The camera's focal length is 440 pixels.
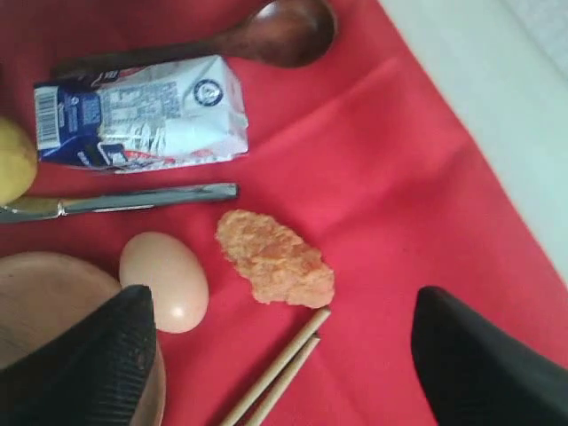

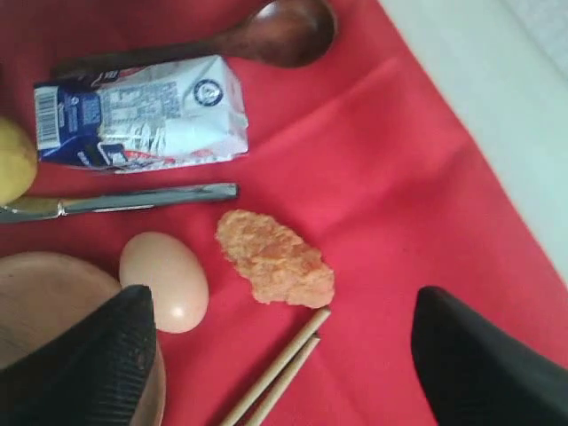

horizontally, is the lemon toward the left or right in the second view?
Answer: left
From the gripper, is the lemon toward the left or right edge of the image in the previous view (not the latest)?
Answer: left
